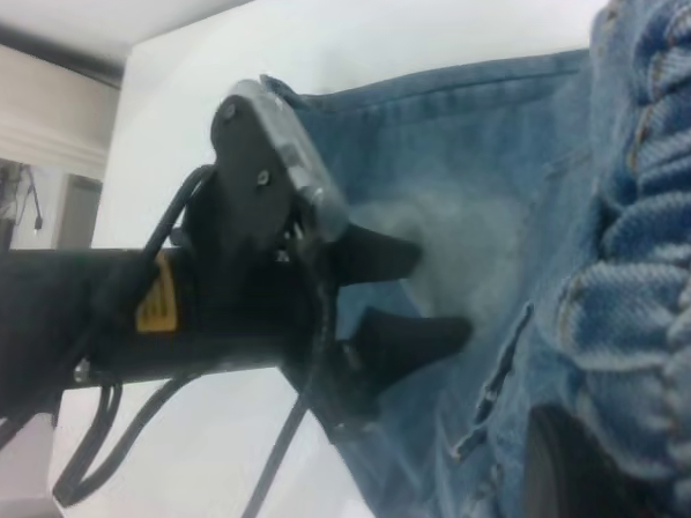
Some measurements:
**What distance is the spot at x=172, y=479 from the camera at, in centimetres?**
63.3 centimetres.

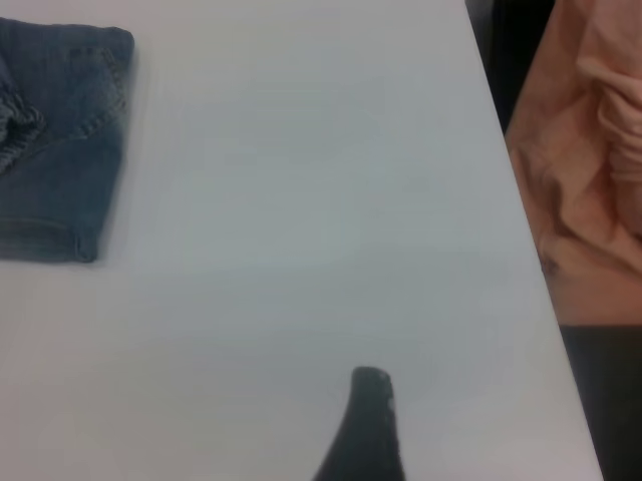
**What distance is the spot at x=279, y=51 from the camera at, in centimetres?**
62.1 centimetres.

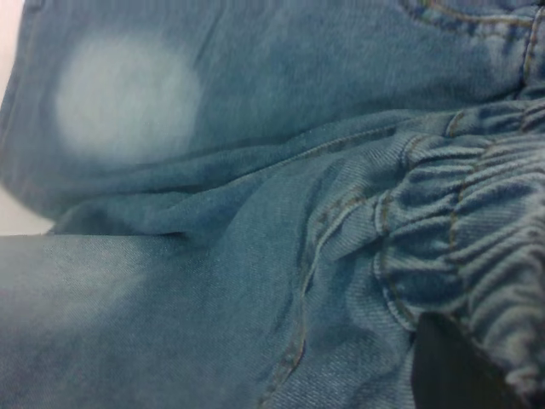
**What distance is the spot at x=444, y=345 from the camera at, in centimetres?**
10.6 centimetres.

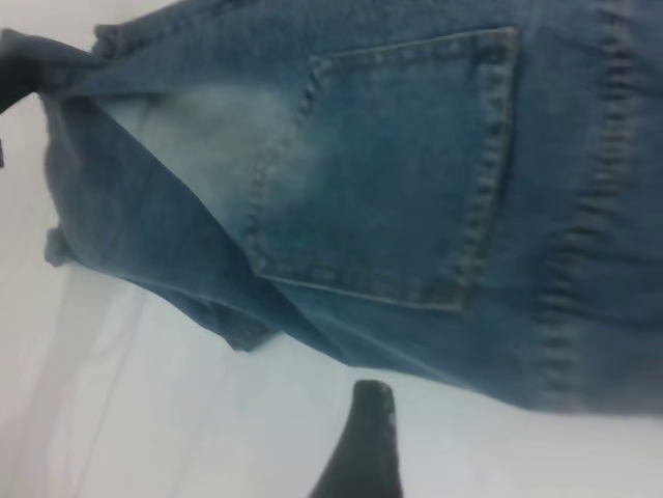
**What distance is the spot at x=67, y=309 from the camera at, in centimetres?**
49.8 centimetres.

